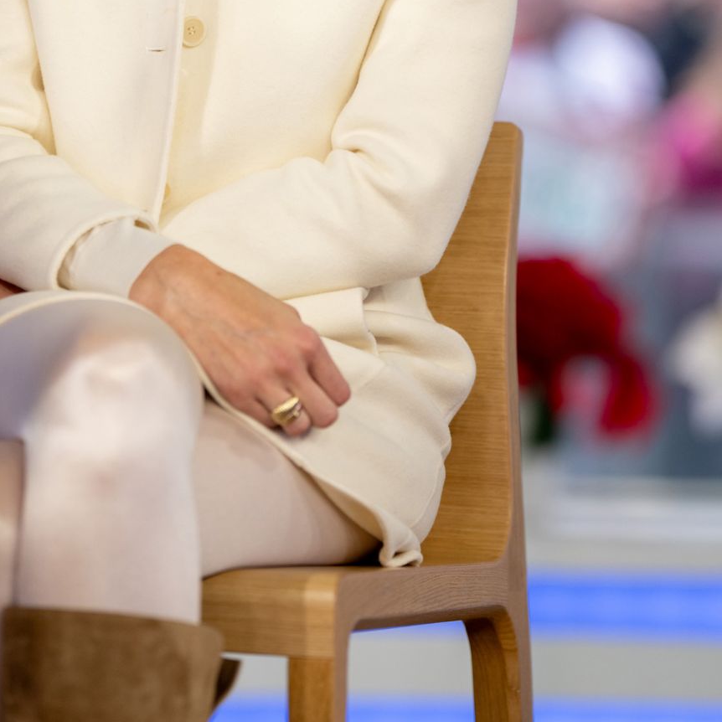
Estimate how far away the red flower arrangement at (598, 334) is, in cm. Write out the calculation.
Opposite edges: (548, 254), (548, 442)
Actual span ≈ 16.0 cm
Apparent span = 442 − 254 = 188 px
Focal length ≈ 7260 px
Depth = focal length × actual span ÷ apparent span = 7260 × 16.0 ÷ 188 = 617.9 cm
